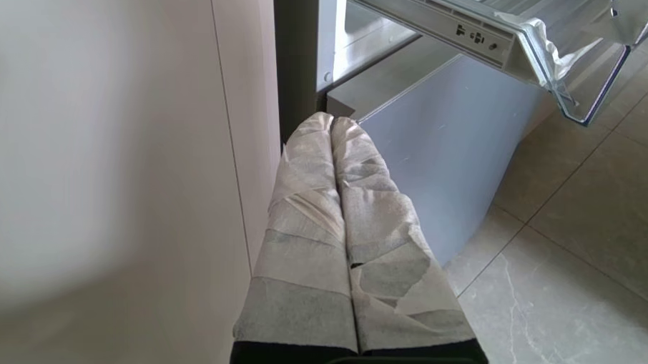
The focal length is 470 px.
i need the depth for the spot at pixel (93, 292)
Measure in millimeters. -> About 483 millimeters.
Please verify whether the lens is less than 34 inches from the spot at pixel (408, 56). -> Yes.
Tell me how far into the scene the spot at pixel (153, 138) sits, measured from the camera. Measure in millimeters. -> About 420 millimeters.
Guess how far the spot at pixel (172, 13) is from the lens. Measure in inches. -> About 14.2 inches.
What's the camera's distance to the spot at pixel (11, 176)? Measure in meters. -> About 0.340 meters.
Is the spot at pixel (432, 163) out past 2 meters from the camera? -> No.
